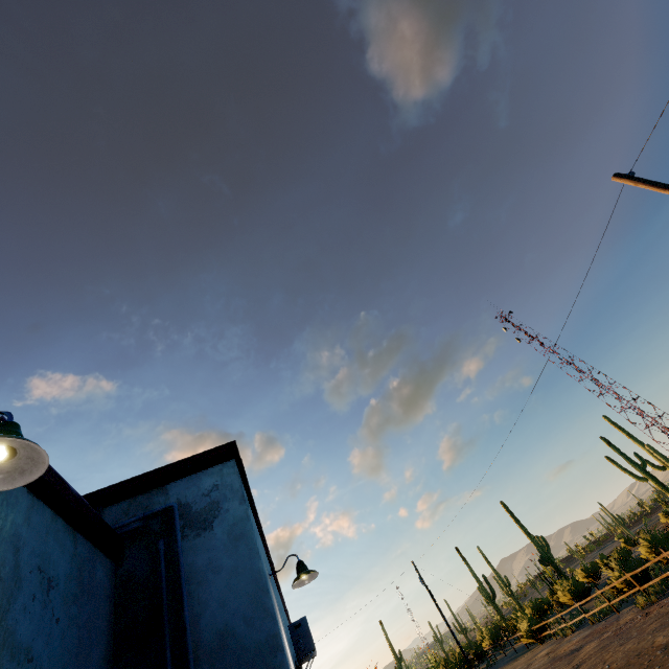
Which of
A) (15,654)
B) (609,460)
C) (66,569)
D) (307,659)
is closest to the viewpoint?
(15,654)

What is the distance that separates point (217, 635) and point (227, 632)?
0.10 metres

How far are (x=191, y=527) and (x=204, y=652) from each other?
1309 millimetres

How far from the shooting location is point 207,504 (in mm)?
4613

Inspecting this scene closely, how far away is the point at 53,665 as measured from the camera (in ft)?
8.50

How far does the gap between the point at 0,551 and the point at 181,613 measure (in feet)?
6.99

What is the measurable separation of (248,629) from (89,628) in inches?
59.5

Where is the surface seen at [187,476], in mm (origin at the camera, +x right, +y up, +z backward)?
(-2158, -2081, -4914)

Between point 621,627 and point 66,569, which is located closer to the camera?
point 66,569

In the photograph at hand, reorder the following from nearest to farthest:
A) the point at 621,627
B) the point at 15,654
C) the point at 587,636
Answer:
the point at 15,654, the point at 621,627, the point at 587,636

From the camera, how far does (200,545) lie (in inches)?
166

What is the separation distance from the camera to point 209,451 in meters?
5.15

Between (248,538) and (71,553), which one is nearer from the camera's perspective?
(71,553)

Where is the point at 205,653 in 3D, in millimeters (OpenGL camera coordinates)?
(-1332, -3295, -3451)

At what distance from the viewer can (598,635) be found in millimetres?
12664

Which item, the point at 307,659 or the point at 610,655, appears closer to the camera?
the point at 307,659

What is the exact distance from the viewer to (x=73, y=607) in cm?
303

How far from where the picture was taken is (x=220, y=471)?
498 centimetres

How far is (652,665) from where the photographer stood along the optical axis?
620 cm

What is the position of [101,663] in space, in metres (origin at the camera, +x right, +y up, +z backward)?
(-2.23, -3.16, -3.21)

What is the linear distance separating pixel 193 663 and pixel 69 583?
1490 mm

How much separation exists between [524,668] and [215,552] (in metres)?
20.7

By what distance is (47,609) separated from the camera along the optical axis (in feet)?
8.84
